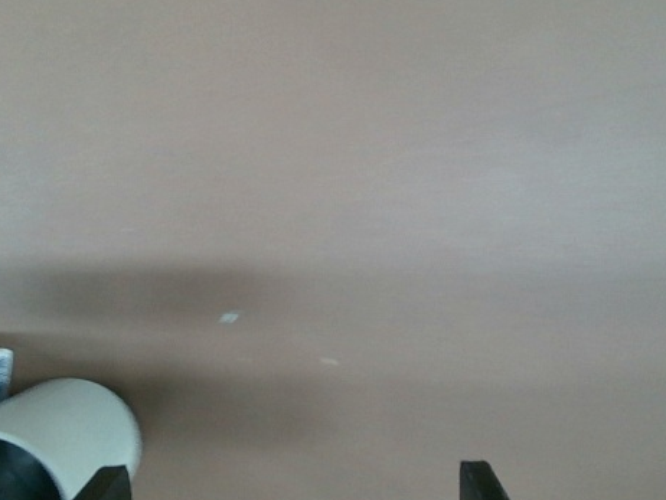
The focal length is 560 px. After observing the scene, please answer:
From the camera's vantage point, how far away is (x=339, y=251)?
1.043 ft

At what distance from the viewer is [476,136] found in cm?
31.9

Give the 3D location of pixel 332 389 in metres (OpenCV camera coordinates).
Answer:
(0.000, 0.081, 0.320)

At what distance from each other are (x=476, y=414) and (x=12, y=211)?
28.9cm

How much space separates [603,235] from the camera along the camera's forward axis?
322 millimetres

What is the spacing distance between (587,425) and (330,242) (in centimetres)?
18.7

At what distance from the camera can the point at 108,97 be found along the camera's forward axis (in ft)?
1.020

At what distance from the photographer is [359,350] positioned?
32.0 cm

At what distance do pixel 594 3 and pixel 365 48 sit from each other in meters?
0.133

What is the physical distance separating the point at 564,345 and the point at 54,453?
0.271 m

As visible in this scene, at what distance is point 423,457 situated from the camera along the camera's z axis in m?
0.322

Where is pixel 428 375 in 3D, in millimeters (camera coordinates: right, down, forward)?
(56, 73, 321)

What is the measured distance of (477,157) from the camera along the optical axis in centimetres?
31.9

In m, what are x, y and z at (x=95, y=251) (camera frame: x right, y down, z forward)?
(-0.133, 0.001, 0.313)

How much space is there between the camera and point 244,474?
319 millimetres

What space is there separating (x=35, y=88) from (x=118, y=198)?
0.075 m

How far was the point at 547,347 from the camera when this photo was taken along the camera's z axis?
1.060 feet
